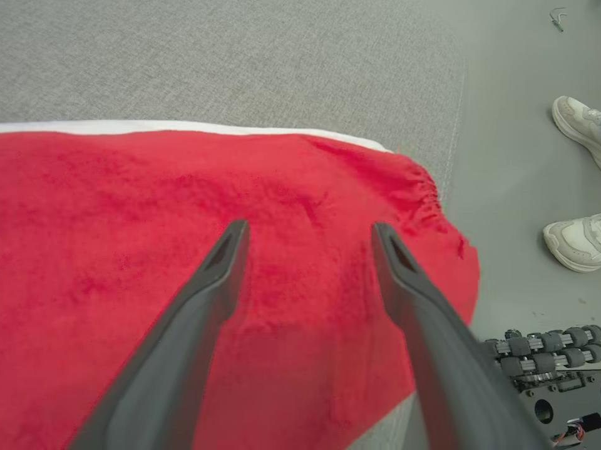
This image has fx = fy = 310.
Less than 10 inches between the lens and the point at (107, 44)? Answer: yes
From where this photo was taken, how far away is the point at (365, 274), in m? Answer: Close to 0.121 metres.
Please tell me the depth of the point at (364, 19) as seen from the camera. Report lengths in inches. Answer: It's roughly 9.6 inches from the lens.
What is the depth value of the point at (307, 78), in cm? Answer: 19.4 centimetres, roughly.
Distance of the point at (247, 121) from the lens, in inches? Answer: Around 6.6 inches.
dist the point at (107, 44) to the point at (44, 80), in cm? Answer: Straight line: 4.2 centimetres.
